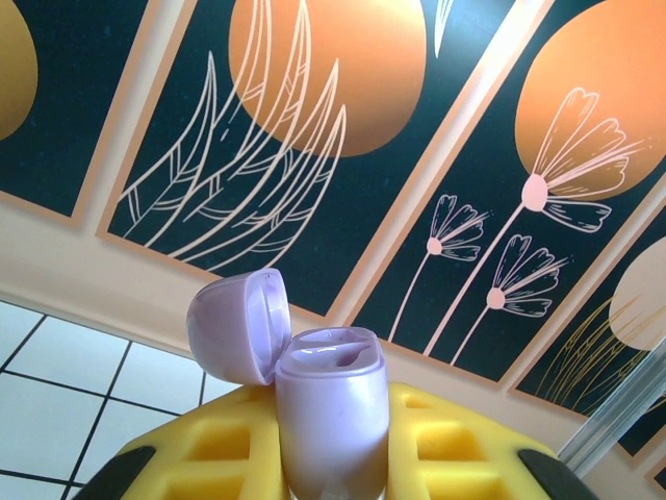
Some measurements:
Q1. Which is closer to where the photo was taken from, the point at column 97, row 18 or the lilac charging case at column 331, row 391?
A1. lilac charging case at column 331, row 391

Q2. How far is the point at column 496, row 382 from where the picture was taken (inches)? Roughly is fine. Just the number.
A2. 28

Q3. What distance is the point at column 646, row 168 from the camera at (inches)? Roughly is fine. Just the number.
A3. 23

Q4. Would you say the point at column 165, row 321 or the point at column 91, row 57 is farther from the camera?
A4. point at column 165, row 321

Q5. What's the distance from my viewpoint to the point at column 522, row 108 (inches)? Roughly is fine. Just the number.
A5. 21

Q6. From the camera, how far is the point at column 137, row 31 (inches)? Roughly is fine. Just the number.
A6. 17

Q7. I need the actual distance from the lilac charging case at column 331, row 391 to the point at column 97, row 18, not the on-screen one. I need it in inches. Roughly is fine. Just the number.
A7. 19

